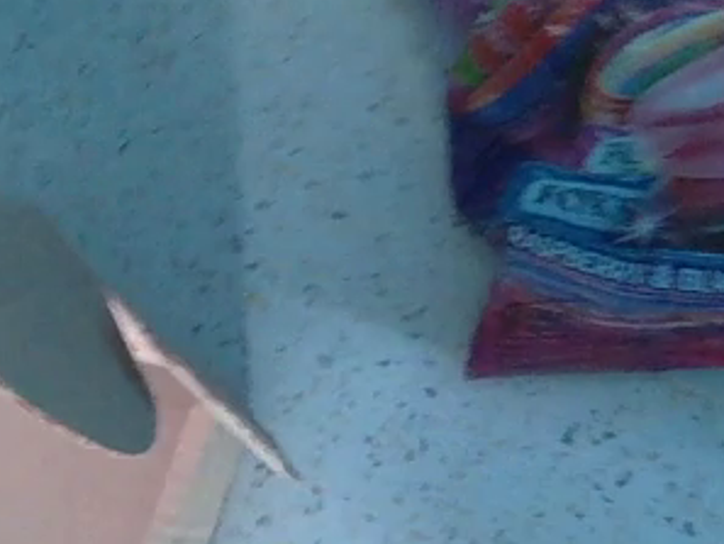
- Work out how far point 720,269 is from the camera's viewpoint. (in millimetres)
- Around 210 millimetres.
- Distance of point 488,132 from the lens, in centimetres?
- The camera is 24.4 centimetres from point 488,132.
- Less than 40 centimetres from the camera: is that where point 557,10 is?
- Yep
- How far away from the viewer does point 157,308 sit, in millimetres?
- Around 253 millimetres.
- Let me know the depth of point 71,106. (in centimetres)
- Somewhere near 27.2 centimetres.
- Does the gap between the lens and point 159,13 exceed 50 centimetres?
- Nope
